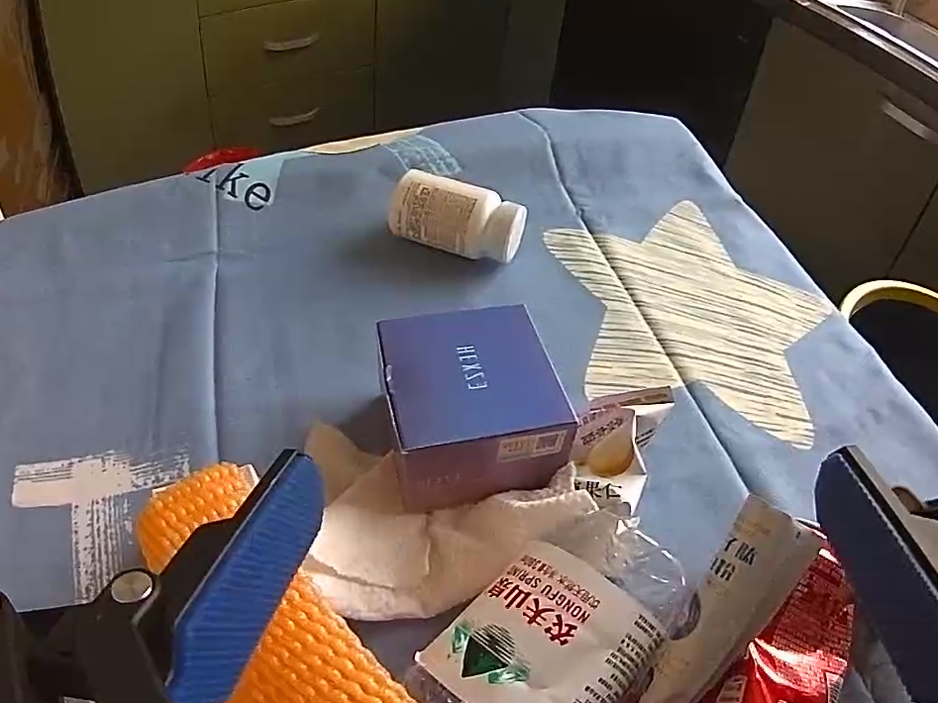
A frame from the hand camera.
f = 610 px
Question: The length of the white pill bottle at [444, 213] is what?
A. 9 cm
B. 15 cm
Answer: A. 9 cm

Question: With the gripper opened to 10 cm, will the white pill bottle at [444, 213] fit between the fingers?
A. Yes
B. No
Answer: A. Yes

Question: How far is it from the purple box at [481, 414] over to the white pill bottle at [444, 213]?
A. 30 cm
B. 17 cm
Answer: B. 17 cm

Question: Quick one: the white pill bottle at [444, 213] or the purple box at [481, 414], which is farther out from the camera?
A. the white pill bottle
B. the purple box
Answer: A. the white pill bottle

